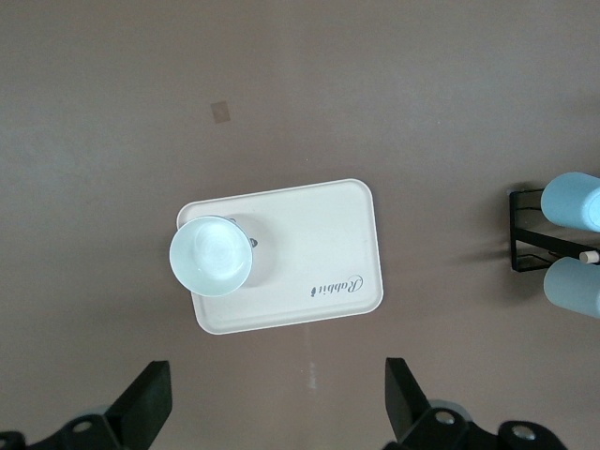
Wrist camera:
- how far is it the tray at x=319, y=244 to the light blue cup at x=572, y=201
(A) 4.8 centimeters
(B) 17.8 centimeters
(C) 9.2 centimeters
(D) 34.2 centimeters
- (D)
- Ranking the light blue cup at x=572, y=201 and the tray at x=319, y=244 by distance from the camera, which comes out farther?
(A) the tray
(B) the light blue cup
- (A)
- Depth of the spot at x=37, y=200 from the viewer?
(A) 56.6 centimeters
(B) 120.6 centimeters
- (A)
